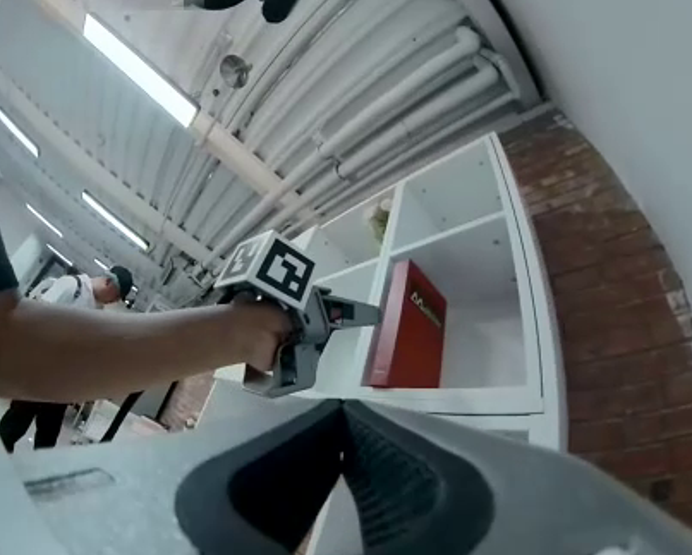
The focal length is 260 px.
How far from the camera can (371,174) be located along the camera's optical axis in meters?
1.505

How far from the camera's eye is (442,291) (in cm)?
62.9

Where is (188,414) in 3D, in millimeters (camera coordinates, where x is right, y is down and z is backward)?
(-1282, 1133, -1799)

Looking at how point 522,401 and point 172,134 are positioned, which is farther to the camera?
point 172,134

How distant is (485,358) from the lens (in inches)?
20.71

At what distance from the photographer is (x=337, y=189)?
5.504 feet

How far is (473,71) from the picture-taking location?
1121 millimetres

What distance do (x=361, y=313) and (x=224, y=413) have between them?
85.7 cm

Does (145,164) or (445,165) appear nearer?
(445,165)

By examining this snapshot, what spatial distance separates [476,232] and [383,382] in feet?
1.050

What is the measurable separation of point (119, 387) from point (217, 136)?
2.216 meters

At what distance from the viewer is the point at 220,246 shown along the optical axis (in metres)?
2.598

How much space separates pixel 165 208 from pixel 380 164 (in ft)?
10.251

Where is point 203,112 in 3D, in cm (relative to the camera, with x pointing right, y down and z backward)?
(-116.6, -133.7, -173.1)

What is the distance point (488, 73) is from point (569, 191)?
0.650m

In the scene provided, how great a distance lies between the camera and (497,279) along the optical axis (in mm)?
535

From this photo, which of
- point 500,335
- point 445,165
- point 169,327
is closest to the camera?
point 169,327

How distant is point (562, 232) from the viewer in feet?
2.026

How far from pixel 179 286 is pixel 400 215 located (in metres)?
4.742

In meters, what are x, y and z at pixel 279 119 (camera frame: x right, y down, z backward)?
(-0.504, -1.184, -1.724)

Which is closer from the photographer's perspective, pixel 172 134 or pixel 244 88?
pixel 244 88

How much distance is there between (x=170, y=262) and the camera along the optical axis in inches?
149.59

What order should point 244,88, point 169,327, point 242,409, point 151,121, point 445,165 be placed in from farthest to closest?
point 151,121 > point 244,88 > point 242,409 > point 445,165 > point 169,327
